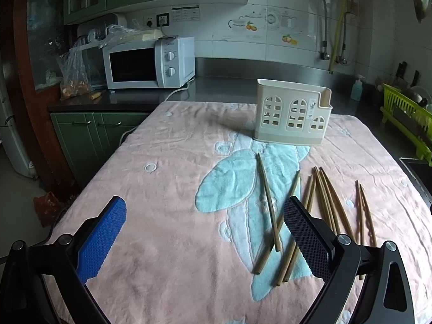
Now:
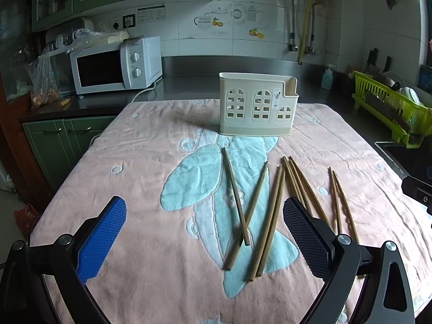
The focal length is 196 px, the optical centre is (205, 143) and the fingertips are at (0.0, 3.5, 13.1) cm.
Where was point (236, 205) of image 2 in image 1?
[269, 211]
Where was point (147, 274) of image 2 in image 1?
[178, 274]
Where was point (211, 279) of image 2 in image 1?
[241, 282]
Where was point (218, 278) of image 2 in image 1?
[247, 281]
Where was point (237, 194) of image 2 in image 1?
[270, 201]
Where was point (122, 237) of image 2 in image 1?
[156, 236]
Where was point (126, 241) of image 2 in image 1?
[159, 240]
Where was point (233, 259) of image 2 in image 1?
[263, 264]
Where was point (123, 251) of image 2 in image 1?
[155, 249]
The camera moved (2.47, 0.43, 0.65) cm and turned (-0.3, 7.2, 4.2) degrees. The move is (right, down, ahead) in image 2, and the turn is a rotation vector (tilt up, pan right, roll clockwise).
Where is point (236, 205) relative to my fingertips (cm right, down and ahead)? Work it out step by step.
Same point in image 1: (269, 211)
Lens distortion: too large to triangulate
Depth by eye ≈ 29.6 cm
Right of the camera ≈ 4.9 cm
Down from the camera ≈ 9.9 cm
From the fingertips = (right, down, depth) - fingertips = (4.9, 9.9, 29.6) - (0.0, 3.5, 13.1) = (4.9, 6.4, 16.5) cm
Would the fingertips close on that exact spot? no
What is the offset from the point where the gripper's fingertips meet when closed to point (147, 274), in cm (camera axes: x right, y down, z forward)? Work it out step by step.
Same point in image 1: (178, 274)
Lens distortion: too large to triangulate
Depth by eye ≈ 19.4 cm
Right of the camera ≈ -7.1 cm
Down from the camera ≈ 16.3 cm
From the fingertips = (right, down, depth) - fingertips = (-7.1, 16.3, 19.4) - (0.0, 3.5, 13.1) = (-7.1, 12.8, 6.3) cm
Would the fingertips close on that exact spot? no
